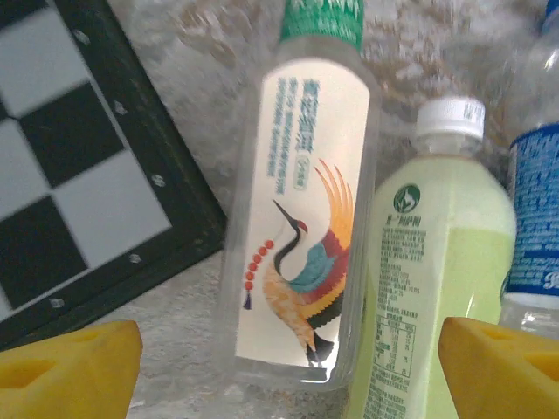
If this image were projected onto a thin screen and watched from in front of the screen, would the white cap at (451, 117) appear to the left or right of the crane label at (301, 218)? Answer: Right
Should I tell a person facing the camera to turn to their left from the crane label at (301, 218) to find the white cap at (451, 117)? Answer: Yes
